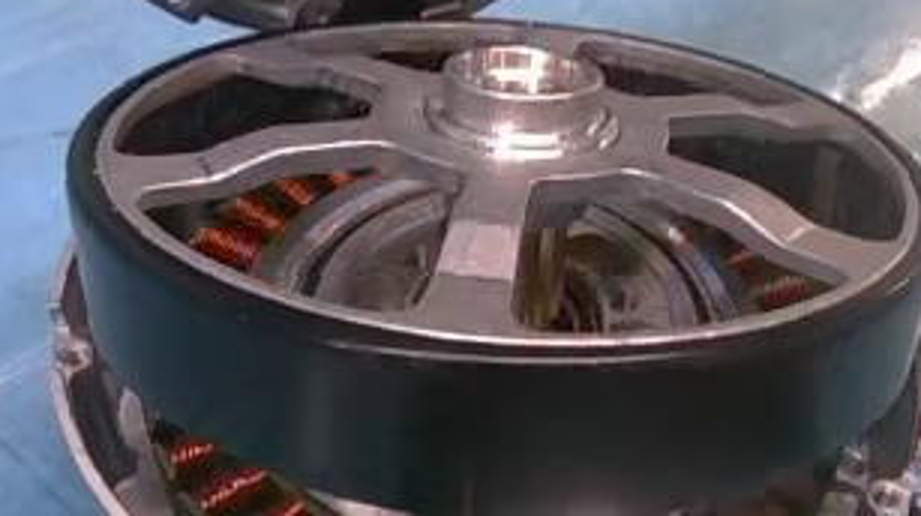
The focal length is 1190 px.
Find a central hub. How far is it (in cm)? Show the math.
Position in the image: (523, 103)
Edges: (433, 102), (604, 102)
Apparent size = 604 - 433 = 171 px
Real size ≈ 1.8 cm
Depth = focal length · real size / apparent size = 1190 · 1.8 / 171 = 12.5 cm
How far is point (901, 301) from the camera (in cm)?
10.6
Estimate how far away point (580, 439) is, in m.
0.090
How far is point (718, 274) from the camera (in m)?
0.119
